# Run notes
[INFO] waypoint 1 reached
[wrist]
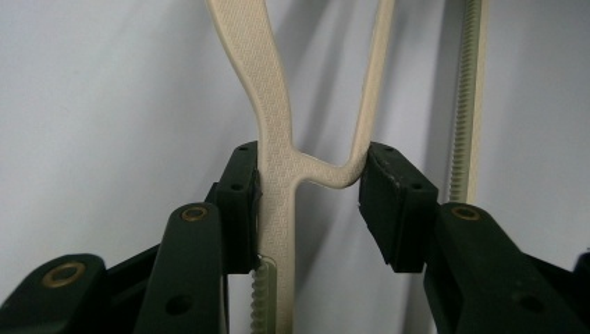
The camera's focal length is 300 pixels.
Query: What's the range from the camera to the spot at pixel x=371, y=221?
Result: 0.093 m
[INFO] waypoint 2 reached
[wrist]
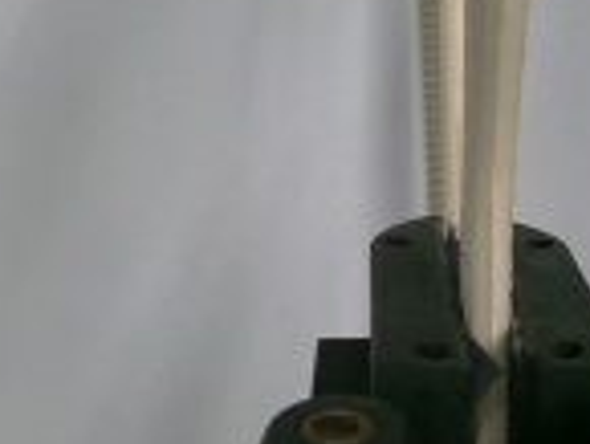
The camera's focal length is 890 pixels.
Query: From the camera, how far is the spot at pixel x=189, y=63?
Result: 0.184 m
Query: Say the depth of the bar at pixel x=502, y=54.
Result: 0.086 m
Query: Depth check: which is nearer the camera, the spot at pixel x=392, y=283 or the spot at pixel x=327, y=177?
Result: the spot at pixel x=392, y=283
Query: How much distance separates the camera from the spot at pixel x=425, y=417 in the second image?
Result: 0.082 m
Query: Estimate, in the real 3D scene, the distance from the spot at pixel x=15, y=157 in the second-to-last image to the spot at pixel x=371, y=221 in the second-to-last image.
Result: 0.135 m
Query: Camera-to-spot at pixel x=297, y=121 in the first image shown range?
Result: 0.132 m
